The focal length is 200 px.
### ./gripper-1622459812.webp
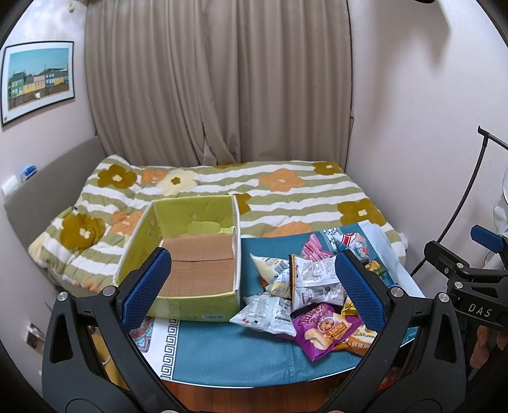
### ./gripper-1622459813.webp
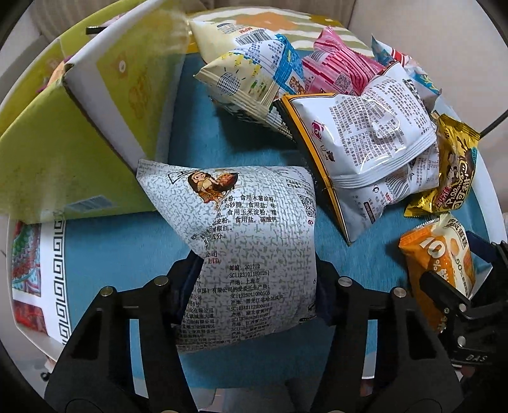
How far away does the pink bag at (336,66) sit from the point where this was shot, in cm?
~16.3 cm.
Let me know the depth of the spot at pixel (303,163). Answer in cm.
~17.8 cm.
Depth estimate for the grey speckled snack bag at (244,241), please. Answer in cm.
~8.3 cm.
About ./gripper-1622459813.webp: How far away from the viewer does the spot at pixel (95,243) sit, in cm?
~14.1 cm.
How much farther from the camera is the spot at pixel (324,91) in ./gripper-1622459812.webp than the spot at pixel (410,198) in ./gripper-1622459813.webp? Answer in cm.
111.8 cm.
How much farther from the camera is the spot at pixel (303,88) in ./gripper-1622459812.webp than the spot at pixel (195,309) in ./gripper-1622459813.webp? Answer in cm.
117.0 cm.
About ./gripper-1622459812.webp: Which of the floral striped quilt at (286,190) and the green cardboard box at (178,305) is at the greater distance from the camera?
The floral striped quilt.
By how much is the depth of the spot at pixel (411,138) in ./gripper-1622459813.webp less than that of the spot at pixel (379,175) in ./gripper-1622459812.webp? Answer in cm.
100.6 cm.
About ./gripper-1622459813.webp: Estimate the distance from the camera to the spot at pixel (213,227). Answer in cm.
~8.6 cm.
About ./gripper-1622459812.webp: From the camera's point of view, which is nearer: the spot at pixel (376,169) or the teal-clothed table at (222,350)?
The teal-clothed table at (222,350).
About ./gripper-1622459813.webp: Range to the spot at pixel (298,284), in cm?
~8.3 cm.
